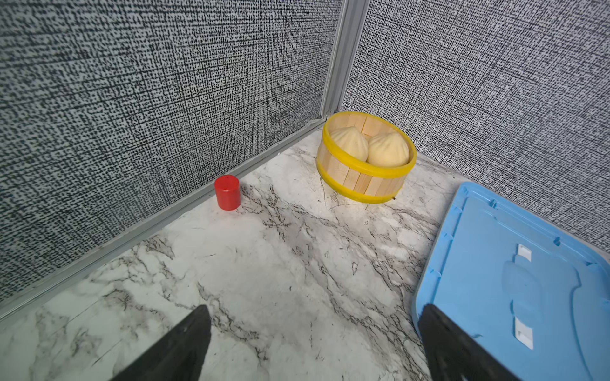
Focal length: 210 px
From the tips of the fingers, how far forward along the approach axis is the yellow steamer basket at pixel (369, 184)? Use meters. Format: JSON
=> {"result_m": 0.235}
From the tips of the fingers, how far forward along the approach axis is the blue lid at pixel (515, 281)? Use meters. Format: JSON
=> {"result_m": 0.150}
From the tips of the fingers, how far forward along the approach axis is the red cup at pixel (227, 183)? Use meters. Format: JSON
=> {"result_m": 0.188}
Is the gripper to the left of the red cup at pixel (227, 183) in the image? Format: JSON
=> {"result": false}
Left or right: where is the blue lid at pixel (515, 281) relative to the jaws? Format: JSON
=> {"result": "right"}
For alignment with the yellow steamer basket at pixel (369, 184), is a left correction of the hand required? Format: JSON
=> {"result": false}
